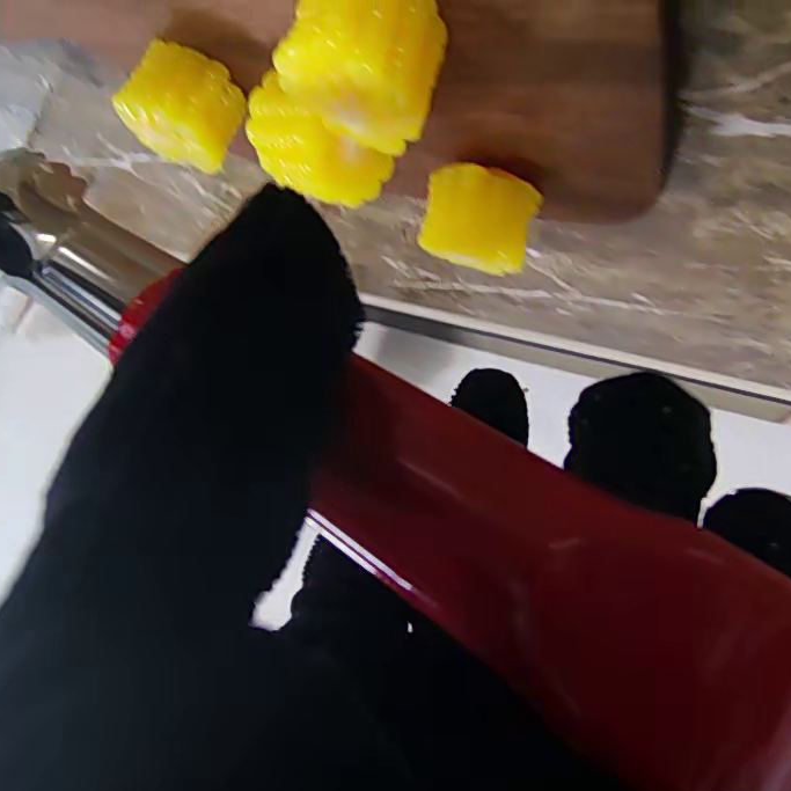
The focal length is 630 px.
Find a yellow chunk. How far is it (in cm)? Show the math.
Location: (177, 102)
Edge pixels: (156, 153), (205, 56)
Size in the image = sqrt((205 - 156)**2 + (153 - 56)**2) = 109 px
True size ~ 4.6 cm
Depth = focal length * true size / size in the image = 630 * 4.6 / 109 = 26.6 cm
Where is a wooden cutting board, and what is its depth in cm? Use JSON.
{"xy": [548, 102], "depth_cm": 20.8}
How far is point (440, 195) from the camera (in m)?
0.25
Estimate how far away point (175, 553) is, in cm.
6.4
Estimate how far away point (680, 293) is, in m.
0.33
